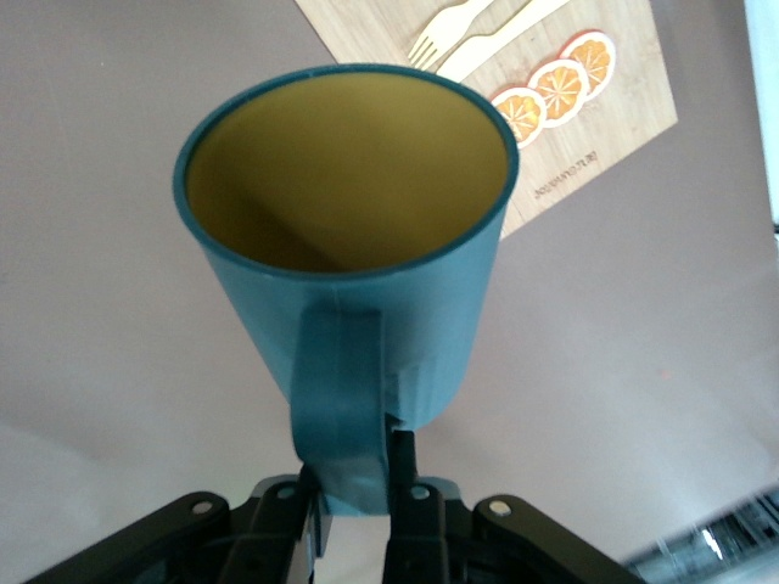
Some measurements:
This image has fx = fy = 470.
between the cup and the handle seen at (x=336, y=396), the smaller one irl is the handle.
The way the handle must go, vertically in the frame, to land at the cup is up.
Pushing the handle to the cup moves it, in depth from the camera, farther
